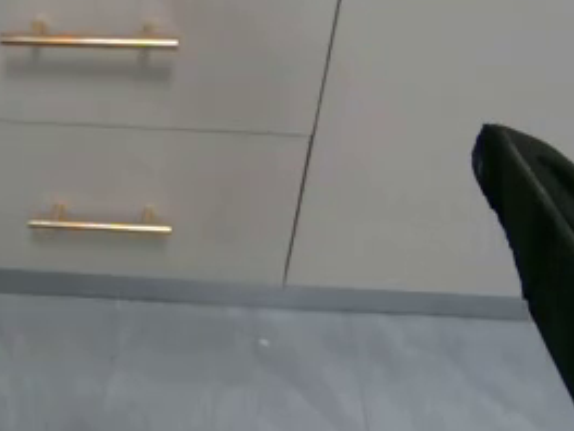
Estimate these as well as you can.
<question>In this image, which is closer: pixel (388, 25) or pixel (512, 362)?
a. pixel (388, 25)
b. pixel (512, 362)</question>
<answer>a</answer>
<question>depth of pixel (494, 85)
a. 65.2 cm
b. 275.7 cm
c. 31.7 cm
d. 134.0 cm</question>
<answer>a</answer>
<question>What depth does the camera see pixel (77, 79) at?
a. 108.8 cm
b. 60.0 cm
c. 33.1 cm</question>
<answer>b</answer>
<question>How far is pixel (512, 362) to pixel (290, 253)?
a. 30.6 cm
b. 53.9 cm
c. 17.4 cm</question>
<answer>a</answer>
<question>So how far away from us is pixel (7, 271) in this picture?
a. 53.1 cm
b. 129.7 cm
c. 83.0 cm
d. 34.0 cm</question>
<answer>c</answer>
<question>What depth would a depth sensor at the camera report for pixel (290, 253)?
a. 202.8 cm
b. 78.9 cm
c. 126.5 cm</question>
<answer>b</answer>
